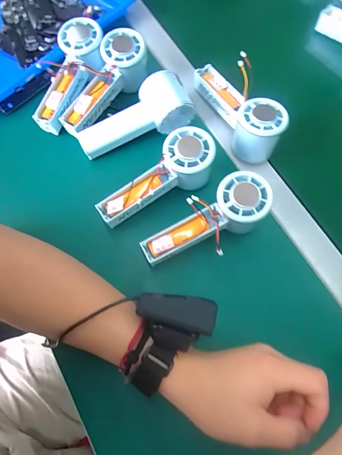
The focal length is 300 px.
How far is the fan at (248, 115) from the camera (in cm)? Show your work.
Opposite edges: (194, 73), (288, 125)
True size ≈ 13.8 cm
Apparent size = √((288 − 194)² + (125 − 73)²) = 107 px
Depth = focal length × true size / apparent size = 300 × 13.8 / 107 = 38.7 cm
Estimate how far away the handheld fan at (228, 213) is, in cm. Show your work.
Opposite edges: (144, 255), (270, 186)
True size ≈ 16.5 cm
Apparent size = √((270 − 144)² + (255 − 186)²) = 144 px
Depth = focal length × true size / apparent size = 300 × 16.5 / 144 = 34.4 cm
